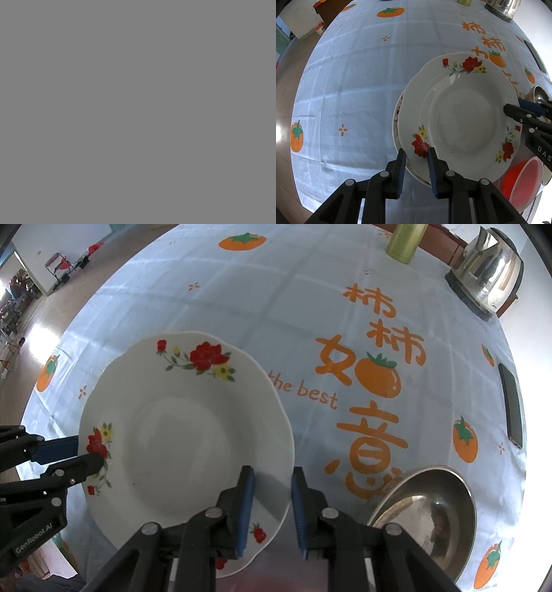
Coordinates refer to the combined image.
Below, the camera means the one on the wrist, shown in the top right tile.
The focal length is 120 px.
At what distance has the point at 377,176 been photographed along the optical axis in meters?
0.069

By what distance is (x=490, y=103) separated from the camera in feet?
0.478

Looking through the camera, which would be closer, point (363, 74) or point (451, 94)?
point (451, 94)

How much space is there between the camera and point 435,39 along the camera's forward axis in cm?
22.5

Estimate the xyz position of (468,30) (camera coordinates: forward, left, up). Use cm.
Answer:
(24.1, -15.0, 23.6)

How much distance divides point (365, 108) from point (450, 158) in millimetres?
154

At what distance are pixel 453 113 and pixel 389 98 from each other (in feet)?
0.342

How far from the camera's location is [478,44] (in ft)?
0.739

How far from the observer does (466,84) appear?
0.474 ft

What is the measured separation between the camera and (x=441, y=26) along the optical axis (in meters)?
0.241

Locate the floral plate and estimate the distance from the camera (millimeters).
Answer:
(459,118), 146 millimeters

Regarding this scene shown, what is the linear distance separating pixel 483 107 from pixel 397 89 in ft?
0.455

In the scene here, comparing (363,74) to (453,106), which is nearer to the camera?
(453,106)

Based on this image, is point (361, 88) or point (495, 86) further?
point (361, 88)

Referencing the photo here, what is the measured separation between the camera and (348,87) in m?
0.198

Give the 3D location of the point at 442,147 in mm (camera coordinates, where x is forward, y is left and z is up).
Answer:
(138, -35, -44)

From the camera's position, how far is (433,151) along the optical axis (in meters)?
0.106

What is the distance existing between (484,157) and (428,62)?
0.144m
